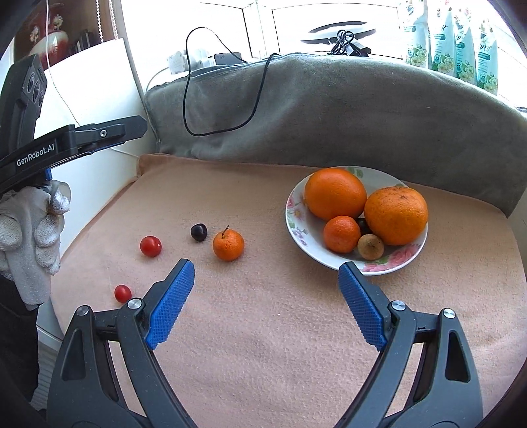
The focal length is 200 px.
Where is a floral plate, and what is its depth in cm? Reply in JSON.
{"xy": [392, 179], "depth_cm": 24.8}
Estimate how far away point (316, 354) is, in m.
0.138
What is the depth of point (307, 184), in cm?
23.6
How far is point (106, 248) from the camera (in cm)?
28.1
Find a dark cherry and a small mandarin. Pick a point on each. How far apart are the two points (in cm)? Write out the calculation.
Dark cherry: at (198, 232), depth ≈ 26.2 cm
Small mandarin: at (341, 234), depth ≈ 19.1 cm
Offset across the image ≈ 16.5 cm
Depth offset = 26.2 − 19.1 = 7.1 cm
Total distance = √(offset across the image² + depth offset²) = √(16.5² + 7.1²) = 18.0 cm
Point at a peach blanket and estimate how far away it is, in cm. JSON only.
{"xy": [280, 329], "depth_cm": 16.4}
